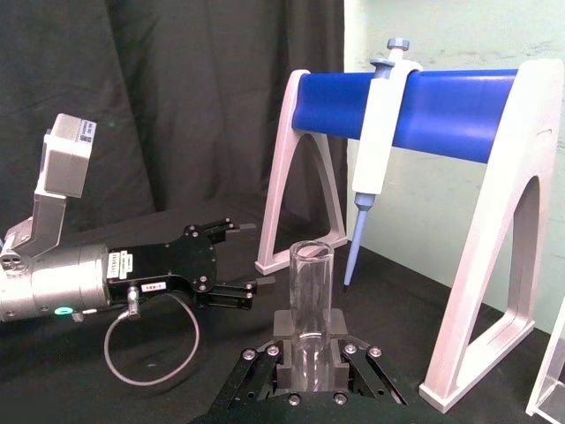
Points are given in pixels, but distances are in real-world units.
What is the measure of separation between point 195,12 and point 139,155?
293 mm

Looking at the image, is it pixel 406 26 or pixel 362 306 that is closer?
pixel 362 306

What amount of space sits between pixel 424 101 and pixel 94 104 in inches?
21.78

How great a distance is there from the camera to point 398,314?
0.429m

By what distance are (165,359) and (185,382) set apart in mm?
39

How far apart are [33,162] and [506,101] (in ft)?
2.249

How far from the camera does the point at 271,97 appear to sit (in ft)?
2.564

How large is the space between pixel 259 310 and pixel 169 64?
50.3 centimetres

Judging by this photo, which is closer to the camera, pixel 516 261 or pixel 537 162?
pixel 537 162

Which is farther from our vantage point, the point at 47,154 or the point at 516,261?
the point at 516,261

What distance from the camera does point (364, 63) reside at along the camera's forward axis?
0.810 metres

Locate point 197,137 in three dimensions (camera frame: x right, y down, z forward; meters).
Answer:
(-0.181, -0.161, 0.743)

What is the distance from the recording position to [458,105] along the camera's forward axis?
0.278 meters

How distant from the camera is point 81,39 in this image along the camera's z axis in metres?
0.562

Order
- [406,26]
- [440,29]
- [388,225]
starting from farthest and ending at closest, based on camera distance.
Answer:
[388,225] → [406,26] → [440,29]

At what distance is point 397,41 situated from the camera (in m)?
0.296

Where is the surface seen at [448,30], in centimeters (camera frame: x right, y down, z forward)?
(30.9, -33.8, 63.8)

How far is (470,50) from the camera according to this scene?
620 mm

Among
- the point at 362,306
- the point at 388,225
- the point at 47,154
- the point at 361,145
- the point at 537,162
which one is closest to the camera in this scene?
the point at 47,154

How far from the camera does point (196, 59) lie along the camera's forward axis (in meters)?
0.684

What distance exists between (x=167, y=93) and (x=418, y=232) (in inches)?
25.90

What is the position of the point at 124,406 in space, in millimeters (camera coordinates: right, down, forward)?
(-148, 182, 322)

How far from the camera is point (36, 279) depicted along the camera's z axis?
277 millimetres
